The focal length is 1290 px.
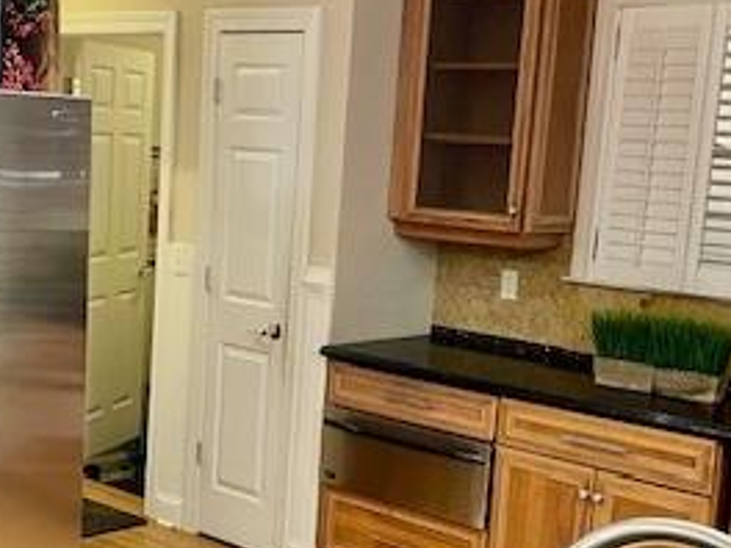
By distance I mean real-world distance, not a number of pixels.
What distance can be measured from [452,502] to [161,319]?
1.68m

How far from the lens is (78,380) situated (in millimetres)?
3795

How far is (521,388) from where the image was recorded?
419 centimetres

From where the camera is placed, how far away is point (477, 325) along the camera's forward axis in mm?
5014

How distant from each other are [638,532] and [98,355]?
4.91 metres

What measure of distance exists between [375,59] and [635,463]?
5.80ft

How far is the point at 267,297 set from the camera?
496 cm

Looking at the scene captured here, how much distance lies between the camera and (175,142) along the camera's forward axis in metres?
5.28

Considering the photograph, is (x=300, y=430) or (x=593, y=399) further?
(x=300, y=430)

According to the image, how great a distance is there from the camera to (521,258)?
487cm

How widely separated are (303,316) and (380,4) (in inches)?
45.9

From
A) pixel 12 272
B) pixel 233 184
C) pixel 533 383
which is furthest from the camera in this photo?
pixel 233 184

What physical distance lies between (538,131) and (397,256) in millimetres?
763

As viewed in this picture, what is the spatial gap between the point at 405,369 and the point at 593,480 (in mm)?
782

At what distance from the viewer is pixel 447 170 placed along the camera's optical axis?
15.8 feet

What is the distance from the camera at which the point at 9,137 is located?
3.51 m

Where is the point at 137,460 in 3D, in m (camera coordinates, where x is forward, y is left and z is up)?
(6.20, 1.12, -0.91)

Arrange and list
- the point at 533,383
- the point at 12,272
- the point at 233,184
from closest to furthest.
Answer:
the point at 12,272
the point at 533,383
the point at 233,184

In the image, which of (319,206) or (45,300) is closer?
(45,300)

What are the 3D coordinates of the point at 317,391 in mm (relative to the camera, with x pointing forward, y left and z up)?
(4809, 183, -441)

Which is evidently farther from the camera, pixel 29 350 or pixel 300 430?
pixel 300 430

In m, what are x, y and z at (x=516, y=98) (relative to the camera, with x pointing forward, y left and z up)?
(4.58, -0.52, 0.60)

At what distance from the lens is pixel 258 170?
16.3 feet
